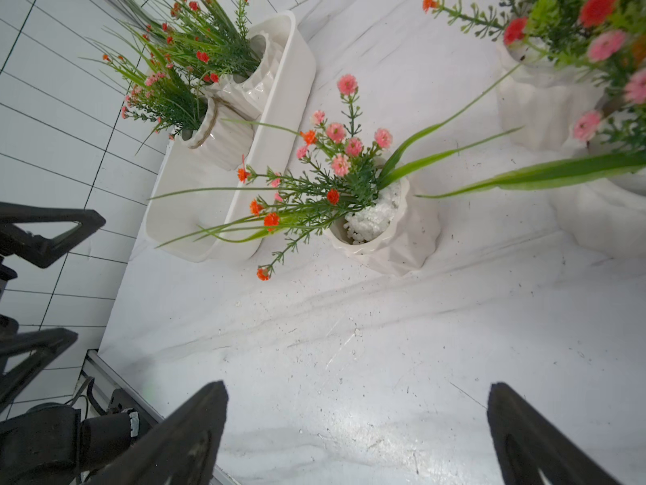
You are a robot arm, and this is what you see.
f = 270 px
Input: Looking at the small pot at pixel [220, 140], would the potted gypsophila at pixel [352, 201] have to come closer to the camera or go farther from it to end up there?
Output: Farther.
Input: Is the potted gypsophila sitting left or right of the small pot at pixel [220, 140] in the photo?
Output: Right.
